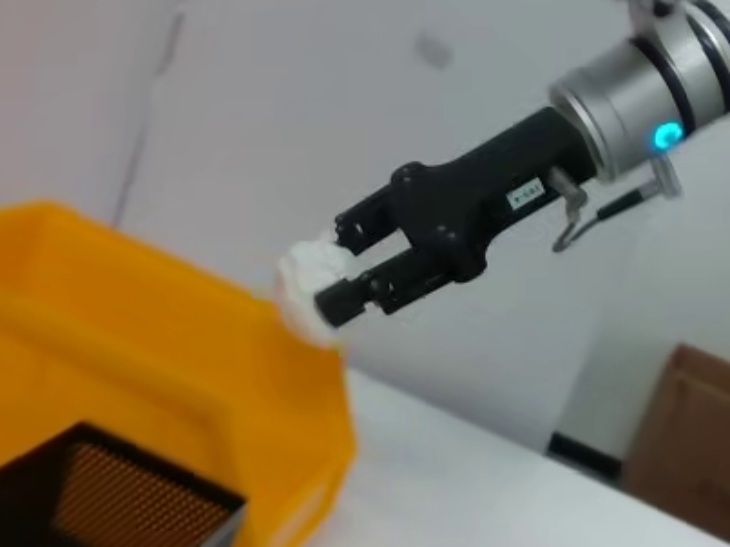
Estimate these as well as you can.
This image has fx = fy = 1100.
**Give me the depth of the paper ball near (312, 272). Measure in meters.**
approx. 0.53 meters

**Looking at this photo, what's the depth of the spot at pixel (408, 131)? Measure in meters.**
approx. 0.89 meters

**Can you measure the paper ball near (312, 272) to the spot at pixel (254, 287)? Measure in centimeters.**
approx. 41 centimeters

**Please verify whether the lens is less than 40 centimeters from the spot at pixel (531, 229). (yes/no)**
no

